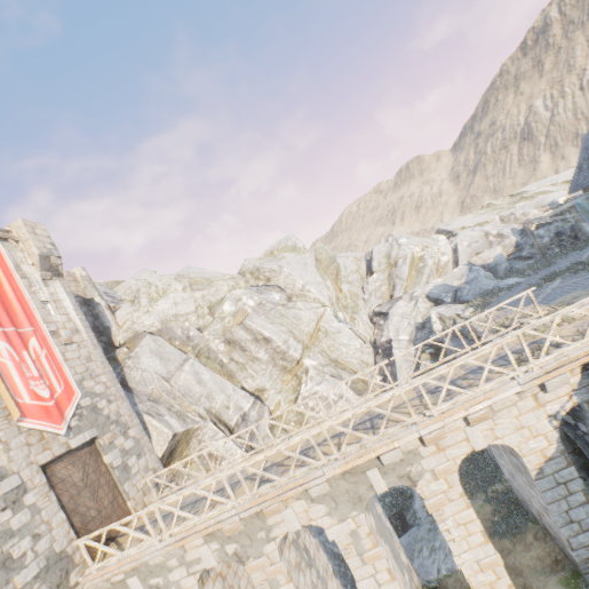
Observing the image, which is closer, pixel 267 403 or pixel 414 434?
pixel 414 434

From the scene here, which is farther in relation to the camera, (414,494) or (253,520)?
(414,494)

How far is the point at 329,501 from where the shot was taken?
10717mm

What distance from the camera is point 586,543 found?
984 centimetres

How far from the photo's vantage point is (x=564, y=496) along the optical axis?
391 inches

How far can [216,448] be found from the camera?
69.3 ft

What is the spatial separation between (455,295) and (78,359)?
23.9 meters

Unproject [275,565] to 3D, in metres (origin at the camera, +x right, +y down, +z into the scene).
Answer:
(-0.61, 8.51, 10.84)

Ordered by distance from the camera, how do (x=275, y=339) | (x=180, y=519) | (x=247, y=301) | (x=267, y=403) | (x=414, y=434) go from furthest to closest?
(x=247, y=301) > (x=275, y=339) > (x=267, y=403) > (x=180, y=519) > (x=414, y=434)

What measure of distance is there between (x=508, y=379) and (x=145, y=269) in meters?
33.1

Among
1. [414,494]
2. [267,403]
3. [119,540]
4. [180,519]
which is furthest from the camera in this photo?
[267,403]

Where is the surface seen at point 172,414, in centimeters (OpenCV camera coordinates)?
(-725, 717, 2117)

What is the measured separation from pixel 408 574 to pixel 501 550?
351 centimetres

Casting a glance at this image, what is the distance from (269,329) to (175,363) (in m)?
7.35

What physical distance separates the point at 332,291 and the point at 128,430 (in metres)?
19.7

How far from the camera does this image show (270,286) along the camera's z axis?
3254 centimetres

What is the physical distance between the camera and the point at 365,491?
1059 centimetres

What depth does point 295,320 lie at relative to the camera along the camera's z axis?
2921 centimetres

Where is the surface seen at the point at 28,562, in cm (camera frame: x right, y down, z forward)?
(-811, 816, 1052)

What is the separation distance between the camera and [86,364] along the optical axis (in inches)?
676

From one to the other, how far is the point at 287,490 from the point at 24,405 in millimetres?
10090

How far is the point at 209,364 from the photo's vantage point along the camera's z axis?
26541mm

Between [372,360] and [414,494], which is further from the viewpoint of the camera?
[372,360]
